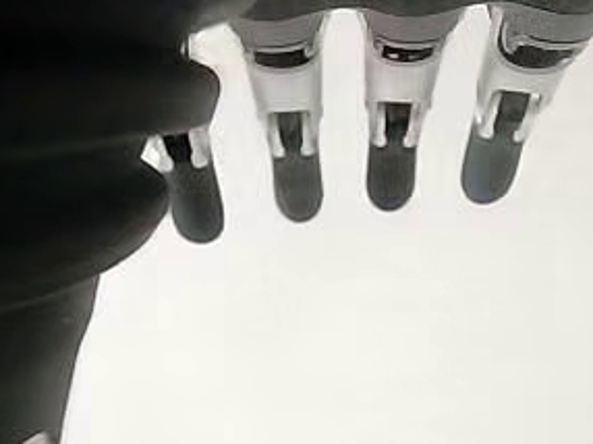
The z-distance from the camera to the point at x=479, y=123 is 6.1 inches.
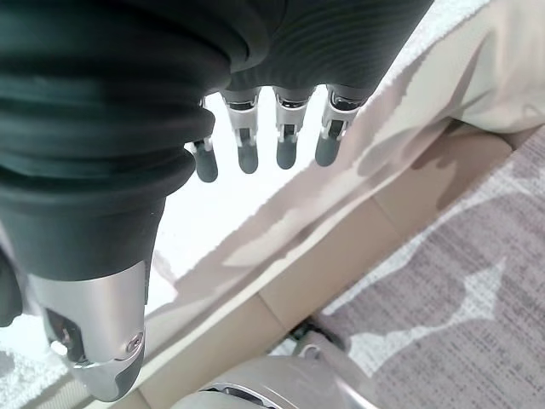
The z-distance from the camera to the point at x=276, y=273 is 15.5 inches.
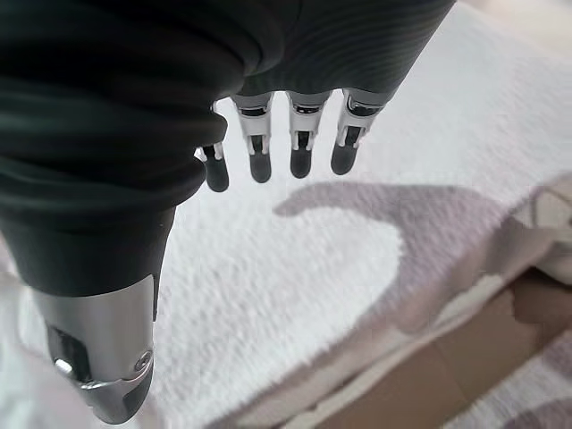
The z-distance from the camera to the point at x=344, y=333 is 8.2 inches.
